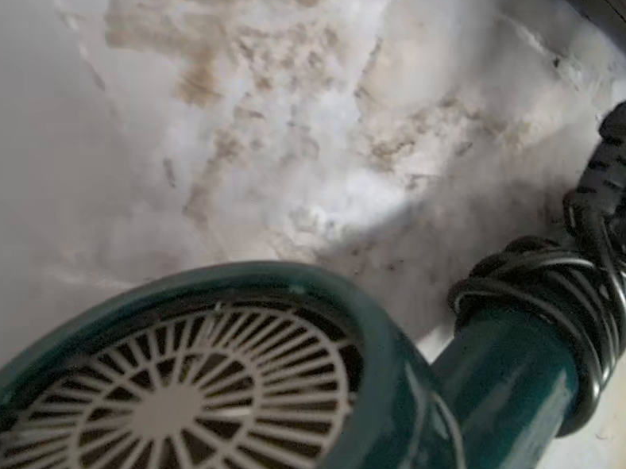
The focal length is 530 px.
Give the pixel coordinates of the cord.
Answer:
(554,291)

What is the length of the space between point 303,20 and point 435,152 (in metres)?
0.060

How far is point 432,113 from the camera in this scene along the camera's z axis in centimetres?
16.0

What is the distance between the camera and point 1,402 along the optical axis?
7.6 centimetres

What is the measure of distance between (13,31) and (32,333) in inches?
1.91

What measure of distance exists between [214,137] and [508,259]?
0.091 metres

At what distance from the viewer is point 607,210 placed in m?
0.149

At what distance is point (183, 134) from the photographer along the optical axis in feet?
0.353

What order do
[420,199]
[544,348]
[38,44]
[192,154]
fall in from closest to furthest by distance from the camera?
[38,44], [192,154], [544,348], [420,199]

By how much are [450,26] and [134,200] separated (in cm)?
10.8

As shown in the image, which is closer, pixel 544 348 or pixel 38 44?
pixel 38 44

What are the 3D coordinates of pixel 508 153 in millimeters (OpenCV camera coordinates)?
(67, -26, 191)

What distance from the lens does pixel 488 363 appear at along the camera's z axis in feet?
0.435

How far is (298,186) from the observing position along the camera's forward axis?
129mm

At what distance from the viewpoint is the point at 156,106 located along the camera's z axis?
103 mm

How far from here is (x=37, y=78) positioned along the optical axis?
0.289 feet

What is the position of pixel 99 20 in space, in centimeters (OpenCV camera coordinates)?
(-3.9, -3.6, 9.4)

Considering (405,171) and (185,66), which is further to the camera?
(405,171)
